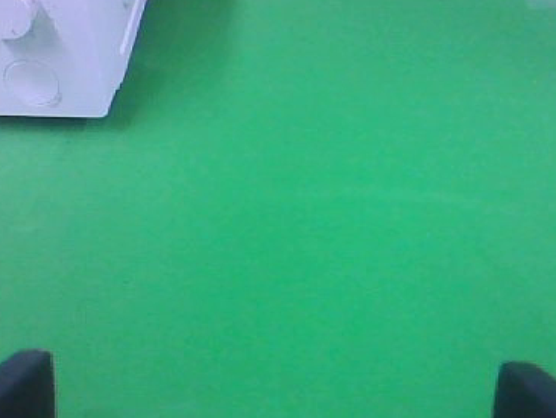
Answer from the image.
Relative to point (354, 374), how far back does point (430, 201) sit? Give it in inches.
3.3

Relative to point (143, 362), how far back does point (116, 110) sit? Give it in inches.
5.5

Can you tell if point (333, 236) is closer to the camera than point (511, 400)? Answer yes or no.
no

